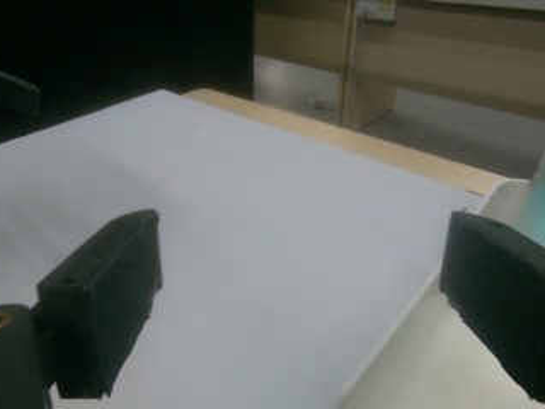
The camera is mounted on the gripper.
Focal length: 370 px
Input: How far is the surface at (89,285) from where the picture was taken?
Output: 0.06 m.
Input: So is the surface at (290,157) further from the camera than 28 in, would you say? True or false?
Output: false
